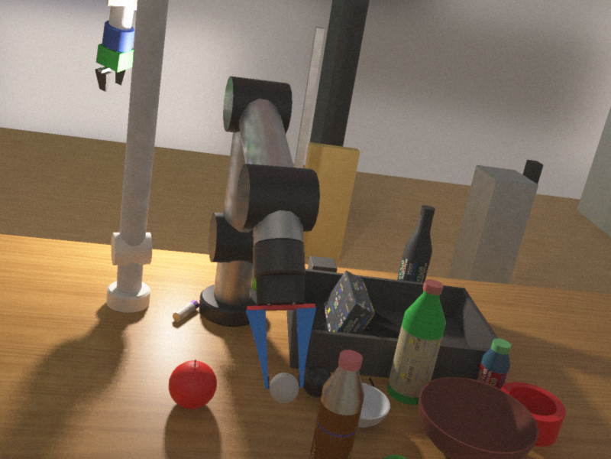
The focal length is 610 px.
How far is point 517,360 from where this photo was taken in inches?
47.83

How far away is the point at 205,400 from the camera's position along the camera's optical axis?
904 millimetres

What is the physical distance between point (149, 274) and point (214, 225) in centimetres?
27.5

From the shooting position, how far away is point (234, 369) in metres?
1.035

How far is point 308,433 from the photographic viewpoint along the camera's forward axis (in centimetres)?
91.2

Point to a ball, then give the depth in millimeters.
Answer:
(284, 388), 803 millimeters

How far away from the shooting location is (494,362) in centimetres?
102.8

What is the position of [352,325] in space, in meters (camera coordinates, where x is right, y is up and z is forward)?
(0.085, -0.174, 1.111)

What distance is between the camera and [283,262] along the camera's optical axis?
2.738ft

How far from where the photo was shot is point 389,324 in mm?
1248

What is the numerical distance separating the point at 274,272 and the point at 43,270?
0.655 metres

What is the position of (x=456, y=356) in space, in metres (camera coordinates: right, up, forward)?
(0.266, -0.224, 1.077)

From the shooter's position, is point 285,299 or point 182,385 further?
point 182,385

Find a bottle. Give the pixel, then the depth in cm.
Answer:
[418, 345], 98.2 cm

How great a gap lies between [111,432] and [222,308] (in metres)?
0.351

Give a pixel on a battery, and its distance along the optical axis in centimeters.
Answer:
[185, 310], 116.3 centimeters

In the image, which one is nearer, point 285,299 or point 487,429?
point 285,299

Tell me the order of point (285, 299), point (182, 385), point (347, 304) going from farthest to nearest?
point (347, 304) > point (182, 385) > point (285, 299)

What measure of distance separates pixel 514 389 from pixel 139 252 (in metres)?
0.702

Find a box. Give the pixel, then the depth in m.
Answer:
(348, 306), 1.126 m

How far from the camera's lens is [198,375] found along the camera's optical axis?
898 mm
